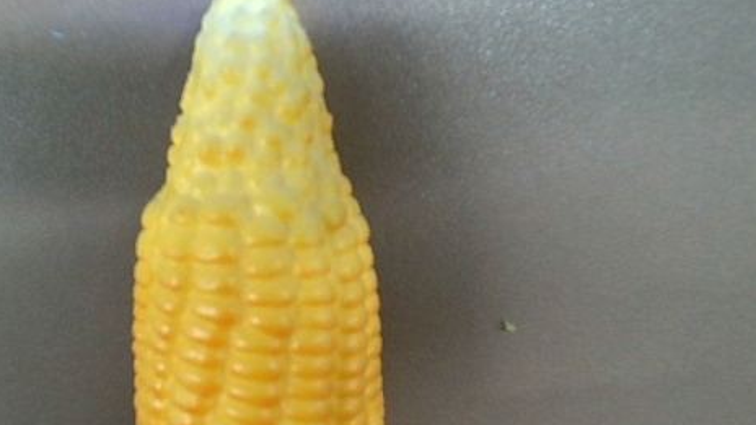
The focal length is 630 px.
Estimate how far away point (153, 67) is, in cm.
12.2
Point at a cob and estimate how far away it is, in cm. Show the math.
Location: (259, 381)
Edge pixels: (133, 326), (381, 318)
Span in the image = √((381 − 133)² + (326 − 318)²) = 248 px
Actual span ≈ 4.5 cm
Distance from the camera = focal length × actual span / span in the image = 630 × 4.5 / 248 = 11.4 cm
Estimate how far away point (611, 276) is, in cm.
13.0
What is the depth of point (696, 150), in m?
0.122
